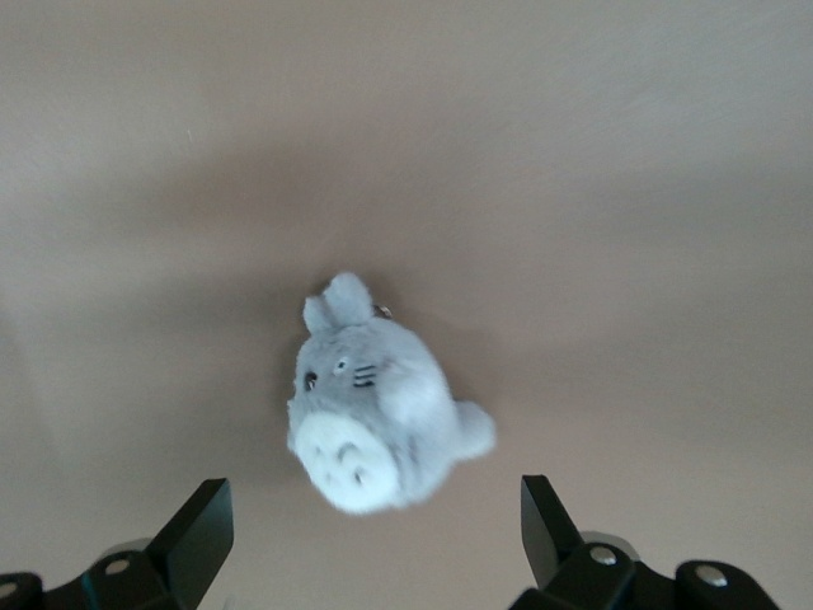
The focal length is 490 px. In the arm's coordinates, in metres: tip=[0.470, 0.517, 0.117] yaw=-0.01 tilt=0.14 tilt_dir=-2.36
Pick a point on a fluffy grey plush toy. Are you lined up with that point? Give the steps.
Fluffy grey plush toy: pixel (379, 432)
Where the gripper would land: (388, 445)
Error right in the picture ≈ -0.003 m
Error up in the picture ≈ 0.005 m
Picture right, in the arm's axes = (cos(yaw), sin(yaw)) = (cos(-0.01), sin(-0.01)) = (1.000, -0.010)
Picture up, in the arm's axes = (-sin(yaw), cos(yaw)) = (0.010, 1.000)
Move = error right × picture right + error up × picture up = -0.003 × (1.000, -0.010) + 0.005 × (0.010, 1.000) = (-0.003, 0.005) m
Goal = tip + move = (0.470, 0.517) + (-0.003, 0.005) = (0.467, 0.522) m
Length of the move = √((-0.003)² + 0.005²) = 0.006 m
Lined up (within 0.02 m)? 0.006 < 0.02, so yes
